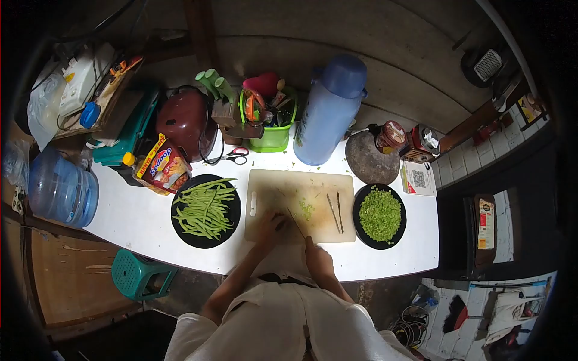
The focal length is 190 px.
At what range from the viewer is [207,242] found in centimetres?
48.2

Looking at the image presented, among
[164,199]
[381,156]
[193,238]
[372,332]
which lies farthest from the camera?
[381,156]

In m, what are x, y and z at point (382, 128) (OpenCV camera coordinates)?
(0.318, -0.209, 0.526)

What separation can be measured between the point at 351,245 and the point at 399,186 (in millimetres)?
318

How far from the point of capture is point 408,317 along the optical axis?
1186 mm

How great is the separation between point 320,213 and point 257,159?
0.27 m

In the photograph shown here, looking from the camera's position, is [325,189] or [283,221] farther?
[325,189]

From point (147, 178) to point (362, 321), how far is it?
0.56 m

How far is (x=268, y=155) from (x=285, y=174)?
0.304 ft

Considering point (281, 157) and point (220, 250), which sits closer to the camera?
point (220, 250)

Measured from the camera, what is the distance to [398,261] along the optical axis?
55.0cm

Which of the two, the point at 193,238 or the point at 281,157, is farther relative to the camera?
the point at 281,157

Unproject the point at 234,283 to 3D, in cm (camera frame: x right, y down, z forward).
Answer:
(-12.2, 21.9, 39.0)

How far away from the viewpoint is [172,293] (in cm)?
113.3

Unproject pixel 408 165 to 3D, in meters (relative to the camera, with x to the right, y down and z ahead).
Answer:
(0.528, -0.113, 0.667)

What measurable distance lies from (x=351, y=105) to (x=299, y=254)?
1.401 ft

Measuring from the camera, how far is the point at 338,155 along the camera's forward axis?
2.089 feet

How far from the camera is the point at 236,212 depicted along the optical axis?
0.53 meters

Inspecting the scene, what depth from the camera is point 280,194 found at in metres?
0.56

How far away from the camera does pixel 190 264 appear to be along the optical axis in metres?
0.49

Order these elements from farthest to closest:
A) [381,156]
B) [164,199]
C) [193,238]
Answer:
[381,156]
[164,199]
[193,238]

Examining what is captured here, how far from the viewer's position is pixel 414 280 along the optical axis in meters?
1.31

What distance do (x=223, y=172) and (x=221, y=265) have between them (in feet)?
0.98
